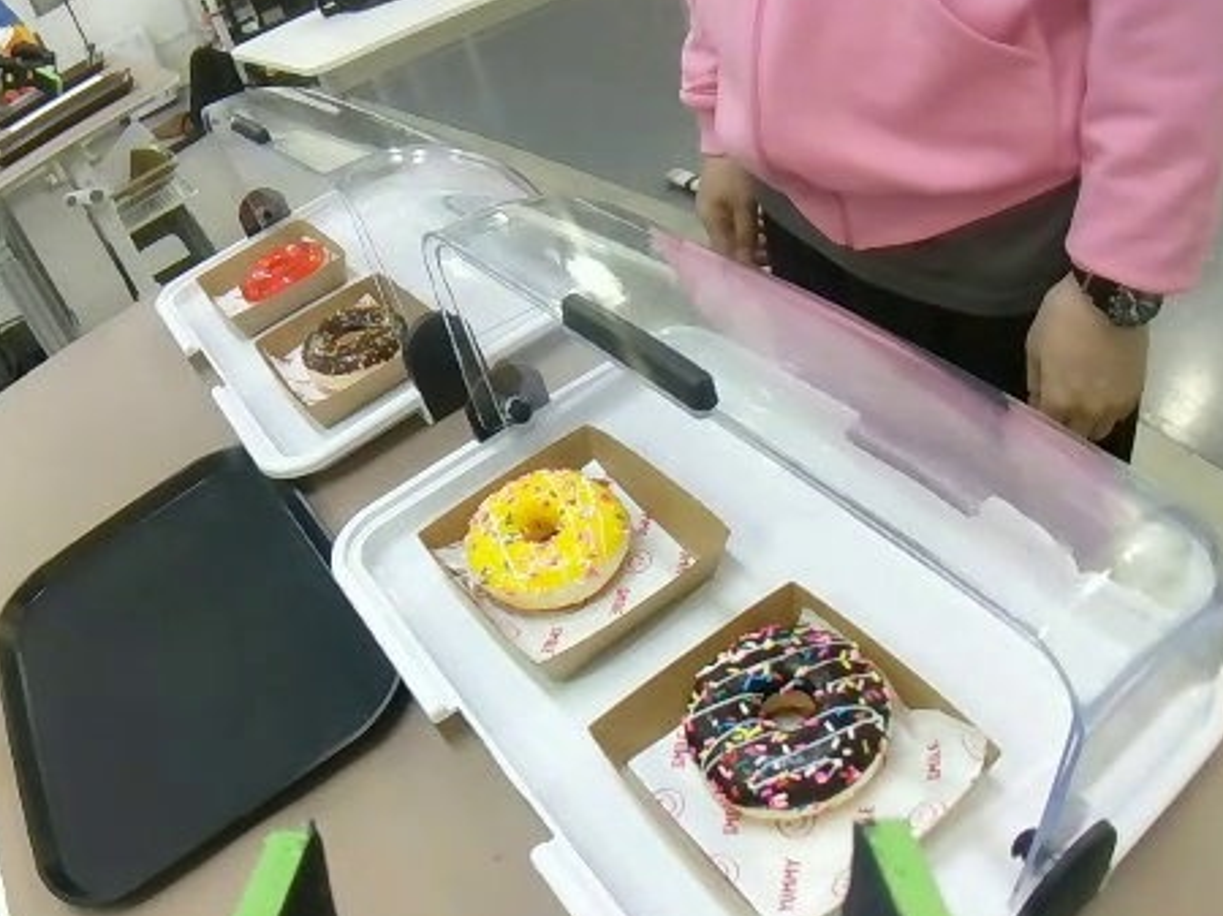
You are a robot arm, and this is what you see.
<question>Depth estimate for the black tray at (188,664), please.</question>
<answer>Roughly 24.0 in.</answer>
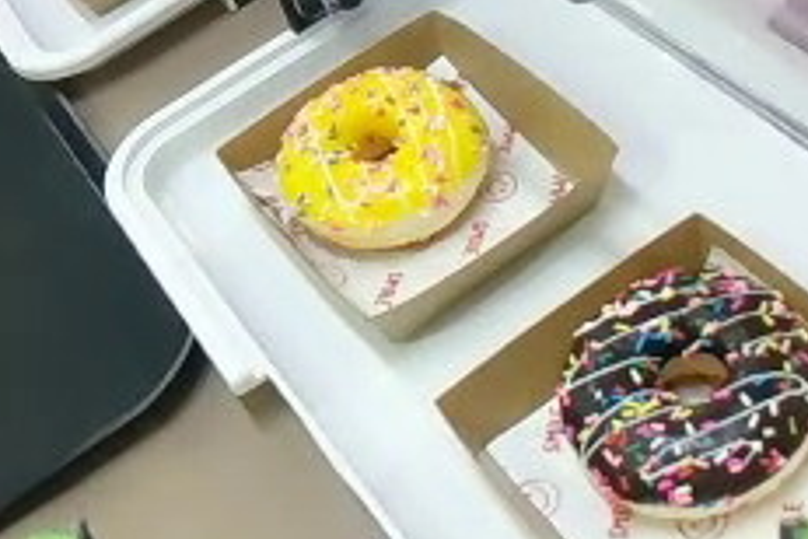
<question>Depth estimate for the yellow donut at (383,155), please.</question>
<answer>Roughly 22.1 in.</answer>
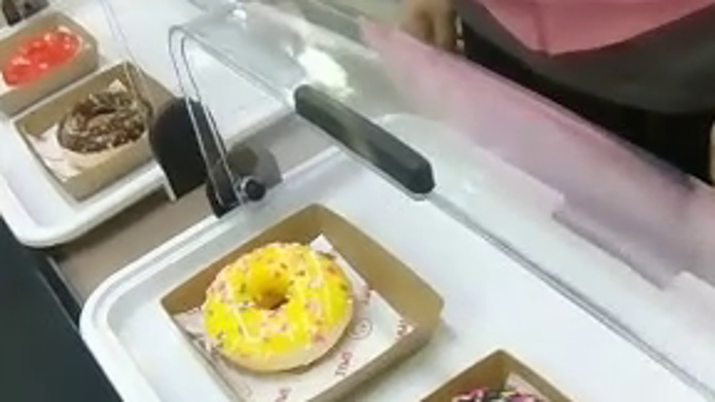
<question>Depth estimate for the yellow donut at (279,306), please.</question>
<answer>Roughly 22.4 in.</answer>
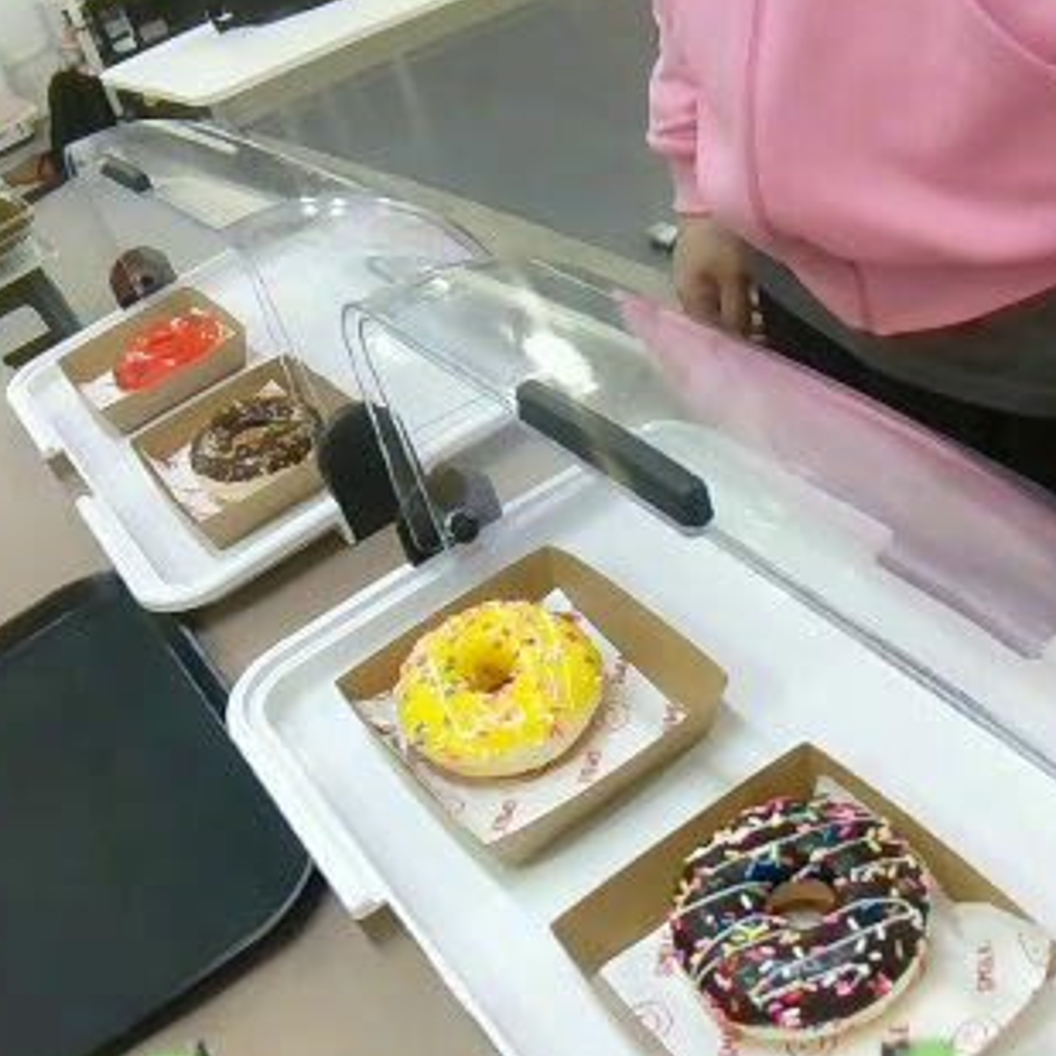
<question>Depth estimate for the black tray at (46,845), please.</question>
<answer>Roughly 24.0 in.</answer>
